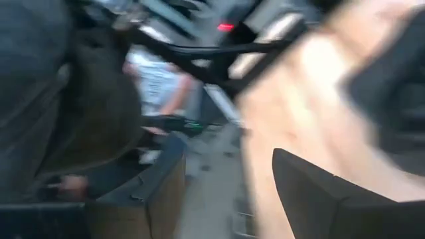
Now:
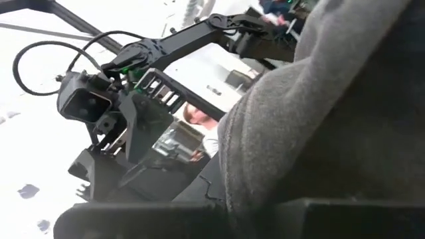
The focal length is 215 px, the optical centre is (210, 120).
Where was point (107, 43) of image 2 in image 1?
out of view
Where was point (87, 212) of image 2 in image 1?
on the gripper
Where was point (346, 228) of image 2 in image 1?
on the gripper
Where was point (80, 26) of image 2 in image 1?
out of view
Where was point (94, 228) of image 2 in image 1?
on the gripper
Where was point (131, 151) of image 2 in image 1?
moved
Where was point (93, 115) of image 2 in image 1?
moved
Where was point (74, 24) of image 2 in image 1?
out of view
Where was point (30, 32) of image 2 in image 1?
out of view
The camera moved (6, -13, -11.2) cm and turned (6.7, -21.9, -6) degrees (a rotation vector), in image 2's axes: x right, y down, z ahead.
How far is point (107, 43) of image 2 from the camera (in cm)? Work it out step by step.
Match in image 1: out of view, so can't triangulate
Depth ≈ 71.2 cm
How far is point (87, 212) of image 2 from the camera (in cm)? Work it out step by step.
Match in image 1: it moves with the camera, so can't triangulate
Depth ≈ 3.4 cm
